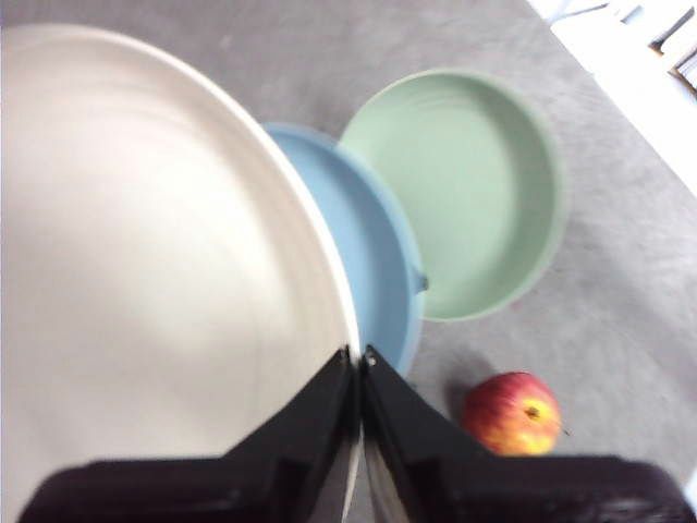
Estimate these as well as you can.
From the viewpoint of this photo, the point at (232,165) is 0.149 meters away.
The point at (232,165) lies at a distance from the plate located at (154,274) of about 0.048 meters.
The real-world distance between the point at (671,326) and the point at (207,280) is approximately 0.624 meters.
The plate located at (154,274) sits 0.166 meters from the camera.
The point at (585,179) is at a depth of 0.676 meters.
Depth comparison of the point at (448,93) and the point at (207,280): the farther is the point at (448,93).
